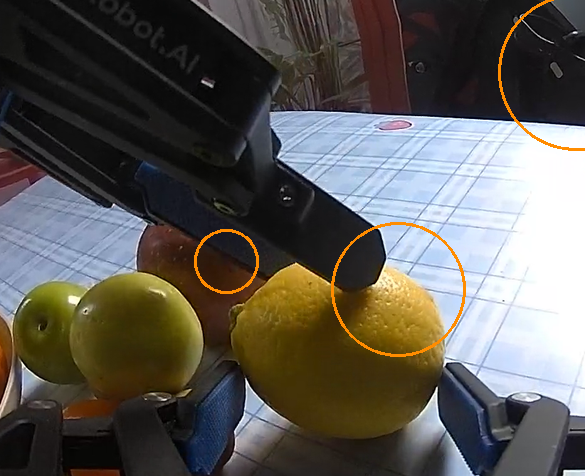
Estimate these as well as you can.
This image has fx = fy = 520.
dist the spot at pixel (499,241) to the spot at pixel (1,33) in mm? 220 mm.
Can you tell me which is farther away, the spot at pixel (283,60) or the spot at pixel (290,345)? The spot at pixel (283,60).
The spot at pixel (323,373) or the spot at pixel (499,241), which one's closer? The spot at pixel (323,373).
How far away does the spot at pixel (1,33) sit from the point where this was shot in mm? 78 mm.
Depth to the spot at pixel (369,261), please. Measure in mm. 128 mm.
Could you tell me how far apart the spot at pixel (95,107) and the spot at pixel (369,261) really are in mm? 72 mm.
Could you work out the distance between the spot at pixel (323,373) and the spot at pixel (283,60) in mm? 962 mm.
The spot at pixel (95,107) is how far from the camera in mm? 96 mm.
